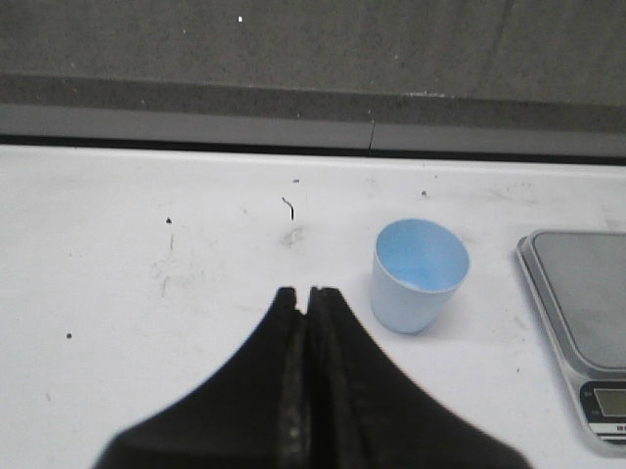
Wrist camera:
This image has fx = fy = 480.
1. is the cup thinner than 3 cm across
No
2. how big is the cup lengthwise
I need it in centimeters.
Approximately 10.0 cm
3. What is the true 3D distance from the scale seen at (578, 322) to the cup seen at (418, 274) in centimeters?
Approximately 13.5 cm
